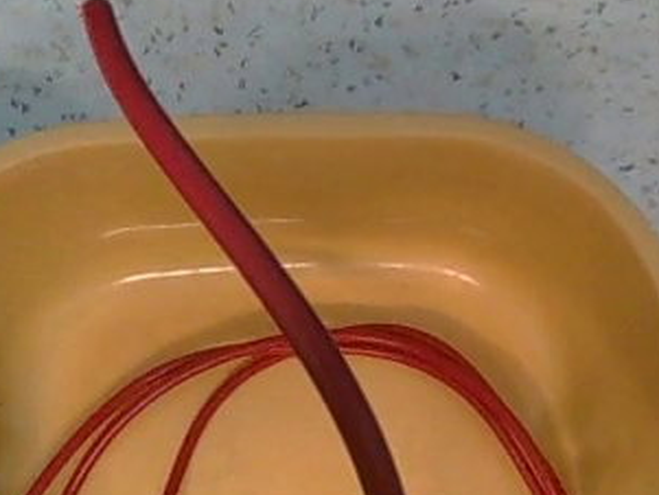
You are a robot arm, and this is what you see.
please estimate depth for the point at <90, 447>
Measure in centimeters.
22 centimeters.
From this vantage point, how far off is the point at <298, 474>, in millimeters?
216 millimeters.
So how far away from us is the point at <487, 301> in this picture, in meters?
0.22 meters.
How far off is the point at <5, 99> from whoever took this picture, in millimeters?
249 millimeters.
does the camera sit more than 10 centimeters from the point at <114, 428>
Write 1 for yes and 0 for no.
1
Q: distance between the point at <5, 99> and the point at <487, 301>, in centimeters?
15 centimeters.
